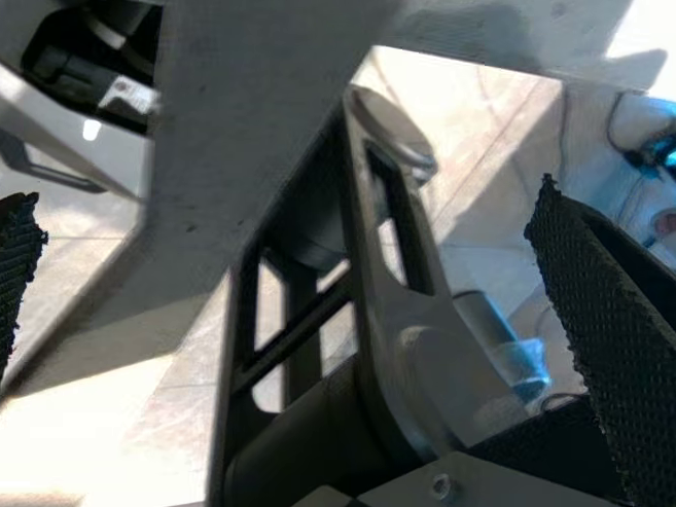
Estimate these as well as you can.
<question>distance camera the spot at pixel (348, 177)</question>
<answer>Somewhere near 52.2 cm.</answer>
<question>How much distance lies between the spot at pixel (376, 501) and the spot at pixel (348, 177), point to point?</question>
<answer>That's roughly 28.8 cm.</answer>
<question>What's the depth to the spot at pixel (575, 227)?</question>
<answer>11.3 cm or so.</answer>
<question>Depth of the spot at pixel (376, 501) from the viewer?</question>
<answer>It's 28.5 cm away.</answer>
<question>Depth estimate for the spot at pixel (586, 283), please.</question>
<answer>It's roughly 11.0 cm from the lens.</answer>
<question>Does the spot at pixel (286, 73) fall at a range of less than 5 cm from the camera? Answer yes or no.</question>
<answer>no</answer>
